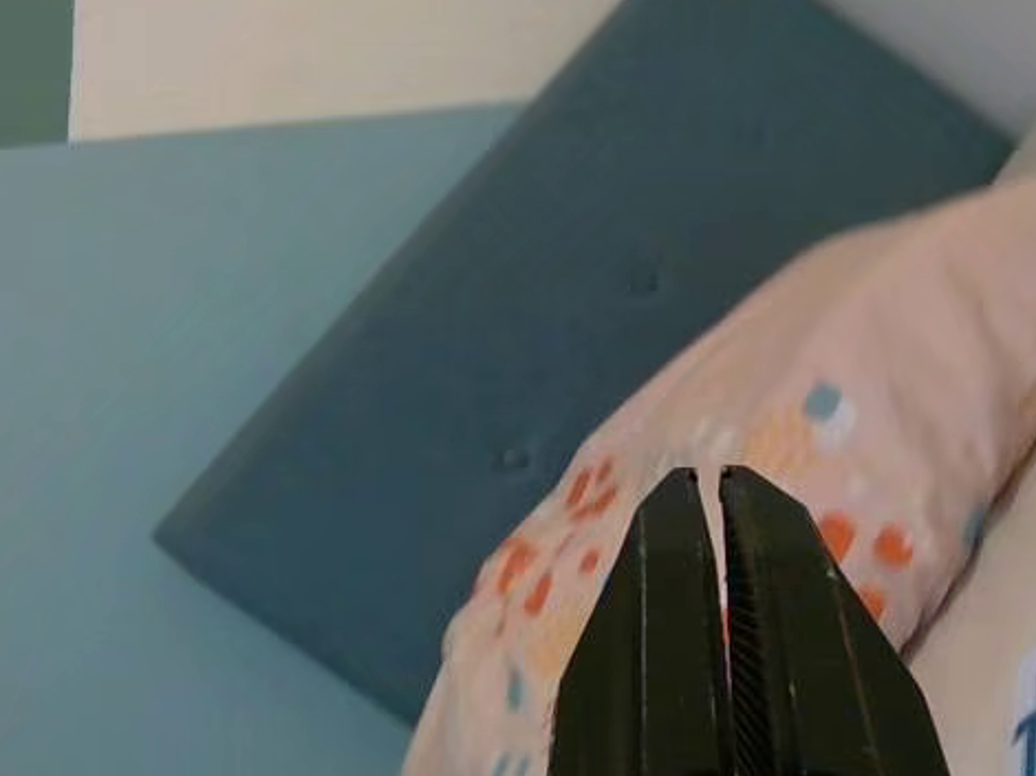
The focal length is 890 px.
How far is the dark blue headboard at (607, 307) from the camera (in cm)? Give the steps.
True span ≈ 84.8 cm
Endpoints: (300, 647), (857, 33)
Span in pixels = √((857 − 300)² + (647 − 33)²) = 829 px
Distance = focal length × true span ÷ span in pixels = 890 × 84.8 ÷ 829 = 91.0 cm
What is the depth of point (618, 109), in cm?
91.5
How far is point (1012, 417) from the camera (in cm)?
51.8
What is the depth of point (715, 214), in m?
0.900
